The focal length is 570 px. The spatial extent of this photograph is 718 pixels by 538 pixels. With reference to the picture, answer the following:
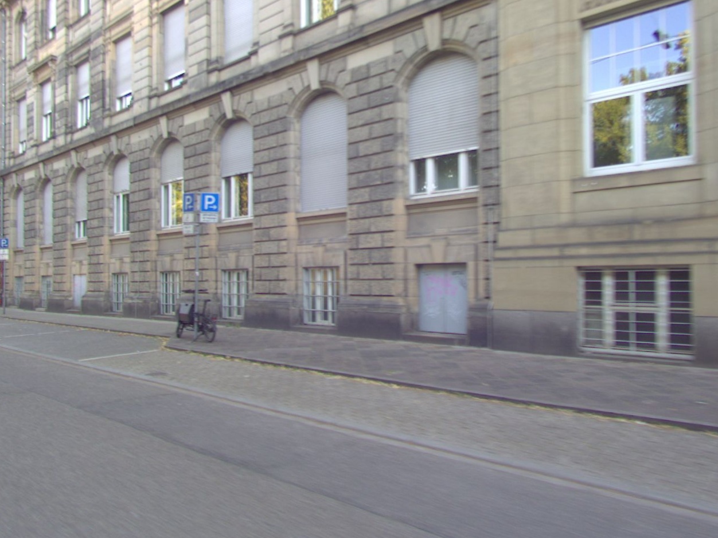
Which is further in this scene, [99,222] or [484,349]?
[99,222]

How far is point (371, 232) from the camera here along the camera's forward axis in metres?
12.8

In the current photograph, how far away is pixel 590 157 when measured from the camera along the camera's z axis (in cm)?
1000

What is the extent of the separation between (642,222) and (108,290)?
740 inches

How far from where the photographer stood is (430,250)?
39.2 feet

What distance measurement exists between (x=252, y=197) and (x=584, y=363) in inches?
410

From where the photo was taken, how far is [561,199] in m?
9.93

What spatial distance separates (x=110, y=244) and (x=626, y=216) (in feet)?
60.1

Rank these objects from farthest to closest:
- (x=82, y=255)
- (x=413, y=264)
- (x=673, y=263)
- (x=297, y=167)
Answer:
(x=82, y=255)
(x=297, y=167)
(x=413, y=264)
(x=673, y=263)

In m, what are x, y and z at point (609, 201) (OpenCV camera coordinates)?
(4.12, -1.07, 9.52)

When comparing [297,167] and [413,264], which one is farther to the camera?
[297,167]

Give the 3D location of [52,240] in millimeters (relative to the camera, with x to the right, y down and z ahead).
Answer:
(-13324, -1178, 24559)

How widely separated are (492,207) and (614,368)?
369 centimetres

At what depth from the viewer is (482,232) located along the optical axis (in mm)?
11051

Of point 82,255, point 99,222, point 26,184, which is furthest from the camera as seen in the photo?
point 26,184

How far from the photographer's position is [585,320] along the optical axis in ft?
31.9

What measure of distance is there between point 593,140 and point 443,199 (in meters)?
3.07

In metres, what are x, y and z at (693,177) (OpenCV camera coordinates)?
(5.01, -1.34, 8.70)

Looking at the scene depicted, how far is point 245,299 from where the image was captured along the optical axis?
1609cm

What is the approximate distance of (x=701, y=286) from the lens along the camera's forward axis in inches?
332

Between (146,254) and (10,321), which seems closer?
(146,254)

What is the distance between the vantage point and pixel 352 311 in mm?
13003

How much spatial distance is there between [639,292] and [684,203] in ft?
4.80
